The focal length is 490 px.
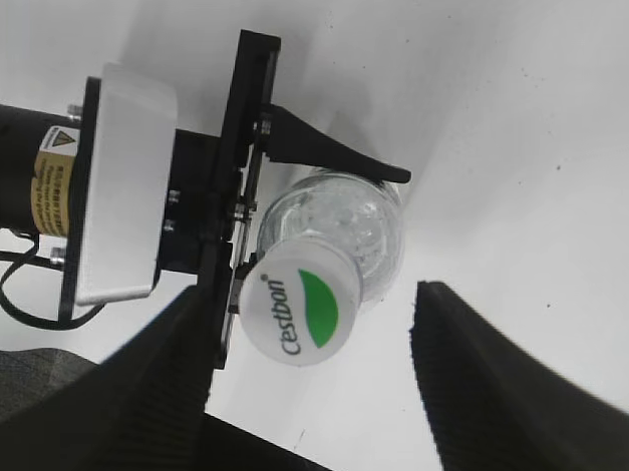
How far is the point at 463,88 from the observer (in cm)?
27.3

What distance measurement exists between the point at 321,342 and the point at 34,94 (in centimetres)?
28.4

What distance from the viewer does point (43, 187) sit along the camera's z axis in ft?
0.663

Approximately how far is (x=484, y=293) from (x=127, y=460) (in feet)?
0.855

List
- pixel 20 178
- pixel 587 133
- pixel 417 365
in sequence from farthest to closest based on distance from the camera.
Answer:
pixel 587 133 → pixel 20 178 → pixel 417 365

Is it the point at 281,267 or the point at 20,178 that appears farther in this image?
the point at 20,178

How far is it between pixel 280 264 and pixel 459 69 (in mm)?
196

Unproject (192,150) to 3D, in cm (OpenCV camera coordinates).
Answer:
(-5.0, -3.5, 20.3)

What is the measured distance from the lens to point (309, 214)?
182 mm

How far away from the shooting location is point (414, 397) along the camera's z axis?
0.321 m

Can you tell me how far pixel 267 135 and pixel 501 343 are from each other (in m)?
0.149

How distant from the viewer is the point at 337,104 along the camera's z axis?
28.7 centimetres

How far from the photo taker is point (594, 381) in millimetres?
299

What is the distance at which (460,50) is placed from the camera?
0.881 feet

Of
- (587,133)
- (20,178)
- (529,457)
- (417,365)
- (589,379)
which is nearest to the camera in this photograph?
(529,457)

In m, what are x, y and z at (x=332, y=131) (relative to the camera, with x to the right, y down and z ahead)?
(0.011, -0.062, 0.291)

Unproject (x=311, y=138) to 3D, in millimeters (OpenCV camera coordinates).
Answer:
(-1, -42, 214)

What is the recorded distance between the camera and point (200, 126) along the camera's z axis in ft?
0.990

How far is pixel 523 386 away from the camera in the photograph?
0.076m

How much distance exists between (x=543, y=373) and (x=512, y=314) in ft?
0.765

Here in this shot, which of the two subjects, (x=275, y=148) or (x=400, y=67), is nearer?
(x=275, y=148)

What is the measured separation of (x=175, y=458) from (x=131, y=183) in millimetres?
80

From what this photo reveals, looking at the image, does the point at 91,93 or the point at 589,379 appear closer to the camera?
the point at 91,93
